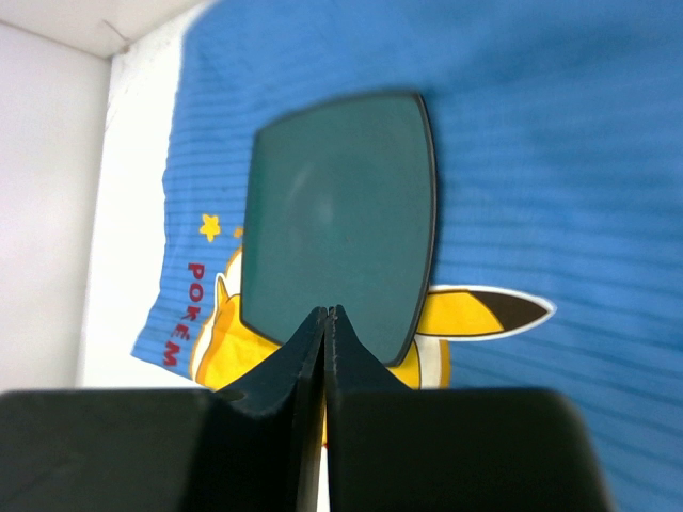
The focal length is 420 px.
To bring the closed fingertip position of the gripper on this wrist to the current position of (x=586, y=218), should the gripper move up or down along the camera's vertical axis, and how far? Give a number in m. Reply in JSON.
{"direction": "up", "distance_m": 0.039}

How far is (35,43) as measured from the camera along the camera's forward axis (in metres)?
0.607

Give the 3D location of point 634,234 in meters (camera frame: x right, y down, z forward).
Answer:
(0.126, -0.011, 0.181)

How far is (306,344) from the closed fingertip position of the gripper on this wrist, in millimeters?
46

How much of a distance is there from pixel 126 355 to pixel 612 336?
58.7cm

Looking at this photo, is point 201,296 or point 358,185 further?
point 201,296

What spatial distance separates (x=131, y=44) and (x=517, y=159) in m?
0.644

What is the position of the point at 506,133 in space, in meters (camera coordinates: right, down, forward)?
(0.089, -0.068, 0.228)

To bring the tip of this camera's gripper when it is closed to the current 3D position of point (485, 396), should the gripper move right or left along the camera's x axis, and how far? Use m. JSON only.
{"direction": "right", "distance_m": 0.016}

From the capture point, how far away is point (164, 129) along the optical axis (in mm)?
542

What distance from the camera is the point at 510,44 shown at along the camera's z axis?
0.213 metres

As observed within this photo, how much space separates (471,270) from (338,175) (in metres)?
0.114

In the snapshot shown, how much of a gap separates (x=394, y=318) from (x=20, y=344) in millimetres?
668

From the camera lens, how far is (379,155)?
27.2 centimetres

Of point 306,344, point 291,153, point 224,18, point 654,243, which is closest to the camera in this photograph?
point 306,344

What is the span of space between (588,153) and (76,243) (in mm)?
735

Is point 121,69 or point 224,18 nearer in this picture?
point 224,18

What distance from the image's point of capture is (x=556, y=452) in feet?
0.099

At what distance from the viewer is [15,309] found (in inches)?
25.10

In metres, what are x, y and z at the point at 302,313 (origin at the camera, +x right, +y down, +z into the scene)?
(-0.031, 0.040, 0.315)

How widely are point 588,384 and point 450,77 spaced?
0.588ft

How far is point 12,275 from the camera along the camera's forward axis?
0.628 metres

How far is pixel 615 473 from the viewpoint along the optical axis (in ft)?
0.571

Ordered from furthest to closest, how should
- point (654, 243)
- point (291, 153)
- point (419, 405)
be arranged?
1. point (291, 153)
2. point (654, 243)
3. point (419, 405)

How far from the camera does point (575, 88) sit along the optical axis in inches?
7.74

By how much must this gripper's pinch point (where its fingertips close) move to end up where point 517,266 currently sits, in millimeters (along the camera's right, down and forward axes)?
(97, -16, 72)

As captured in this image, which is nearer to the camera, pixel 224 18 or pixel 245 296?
pixel 245 296
